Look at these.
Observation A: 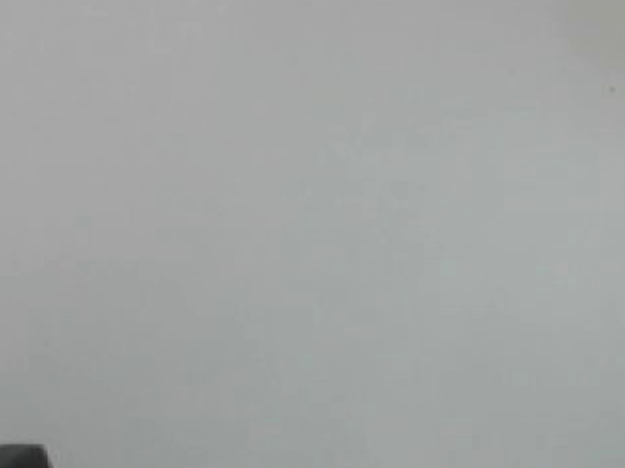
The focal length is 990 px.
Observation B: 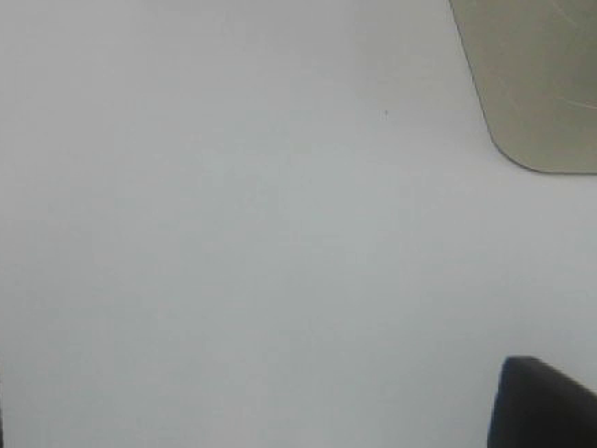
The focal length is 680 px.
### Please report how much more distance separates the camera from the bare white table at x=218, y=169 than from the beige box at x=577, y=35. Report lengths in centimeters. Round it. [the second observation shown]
5

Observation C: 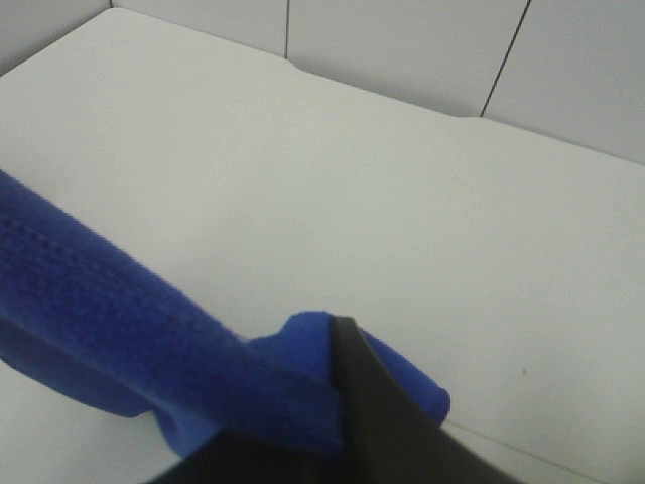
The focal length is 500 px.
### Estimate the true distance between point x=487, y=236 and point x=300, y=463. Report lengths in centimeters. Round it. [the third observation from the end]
12

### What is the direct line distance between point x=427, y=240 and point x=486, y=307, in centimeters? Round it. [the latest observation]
8

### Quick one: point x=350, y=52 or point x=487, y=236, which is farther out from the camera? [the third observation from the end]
point x=350, y=52

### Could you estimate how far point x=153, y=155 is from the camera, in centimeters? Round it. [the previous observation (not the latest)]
41

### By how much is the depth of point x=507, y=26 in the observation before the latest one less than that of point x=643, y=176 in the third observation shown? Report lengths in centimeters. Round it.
17

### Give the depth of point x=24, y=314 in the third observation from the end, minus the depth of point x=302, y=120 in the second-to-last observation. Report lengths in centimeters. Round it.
-6

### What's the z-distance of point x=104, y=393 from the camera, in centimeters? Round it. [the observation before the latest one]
32

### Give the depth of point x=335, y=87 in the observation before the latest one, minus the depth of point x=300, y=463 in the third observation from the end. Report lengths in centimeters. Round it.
11

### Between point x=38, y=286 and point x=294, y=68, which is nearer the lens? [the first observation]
point x=38, y=286

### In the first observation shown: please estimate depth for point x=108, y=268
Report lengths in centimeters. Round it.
38

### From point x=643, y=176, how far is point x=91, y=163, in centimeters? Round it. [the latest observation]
60

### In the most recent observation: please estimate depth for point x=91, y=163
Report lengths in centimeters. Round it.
51

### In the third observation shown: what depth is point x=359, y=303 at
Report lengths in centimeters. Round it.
43

